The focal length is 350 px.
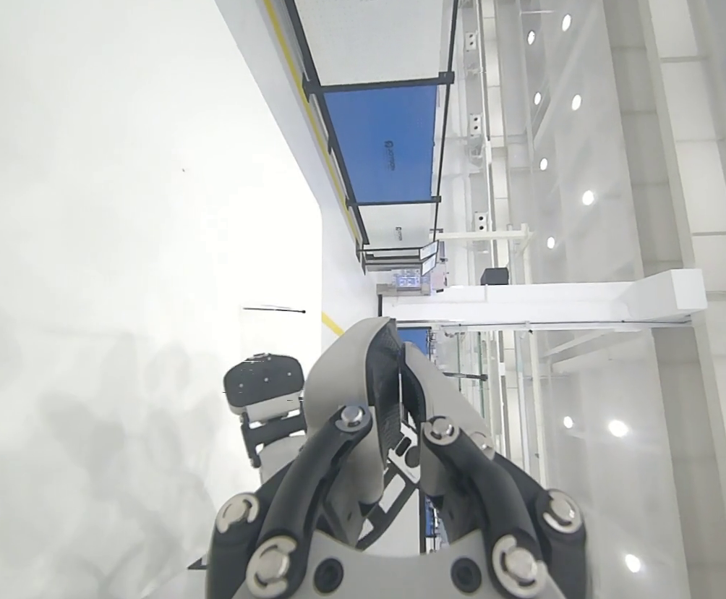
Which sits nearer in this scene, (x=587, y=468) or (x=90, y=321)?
(x=90, y=321)

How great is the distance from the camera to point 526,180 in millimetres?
5102

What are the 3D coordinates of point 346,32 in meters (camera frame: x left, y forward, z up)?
(0.082, 2.044, 1.475)

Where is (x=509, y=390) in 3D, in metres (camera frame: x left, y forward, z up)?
(-2.355, 4.897, -1.452)

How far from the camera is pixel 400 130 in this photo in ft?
8.629

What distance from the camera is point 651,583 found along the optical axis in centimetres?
229.9

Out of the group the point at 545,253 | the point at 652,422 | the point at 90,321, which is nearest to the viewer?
the point at 90,321

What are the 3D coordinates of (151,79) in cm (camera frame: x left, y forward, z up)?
(17.1, 31.0, 17.8)

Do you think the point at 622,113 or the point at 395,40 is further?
the point at 622,113

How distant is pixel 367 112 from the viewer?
251.3cm

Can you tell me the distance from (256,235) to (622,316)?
375.7 cm

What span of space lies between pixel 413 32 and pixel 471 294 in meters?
2.399

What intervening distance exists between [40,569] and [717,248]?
364.8 cm

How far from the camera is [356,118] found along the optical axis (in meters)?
2.563

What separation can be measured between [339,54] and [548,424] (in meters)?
4.915

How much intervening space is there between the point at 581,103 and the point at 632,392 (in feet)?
11.455

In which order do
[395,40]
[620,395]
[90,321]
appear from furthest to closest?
[620,395] > [395,40] > [90,321]

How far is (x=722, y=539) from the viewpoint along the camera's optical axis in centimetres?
186.3

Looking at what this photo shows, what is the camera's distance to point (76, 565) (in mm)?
196

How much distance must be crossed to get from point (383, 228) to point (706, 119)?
2.965 meters

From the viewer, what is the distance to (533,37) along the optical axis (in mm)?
5135

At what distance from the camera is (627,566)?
260.8 centimetres

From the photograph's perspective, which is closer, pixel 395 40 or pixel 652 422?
pixel 395 40
